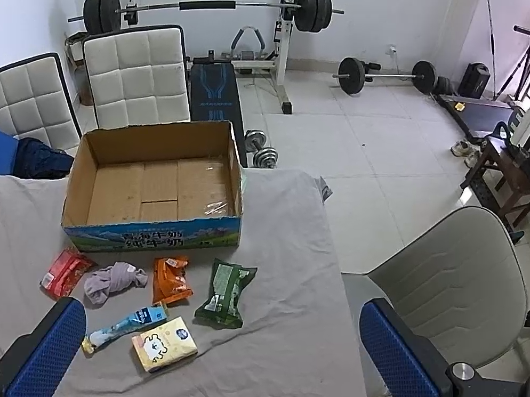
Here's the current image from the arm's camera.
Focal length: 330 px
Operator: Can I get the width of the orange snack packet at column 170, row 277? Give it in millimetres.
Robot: ~78 millimeters
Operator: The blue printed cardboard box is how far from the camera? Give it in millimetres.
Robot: ~910 millimeters
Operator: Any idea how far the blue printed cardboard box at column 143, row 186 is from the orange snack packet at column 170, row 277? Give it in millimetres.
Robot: ~302 millimeters
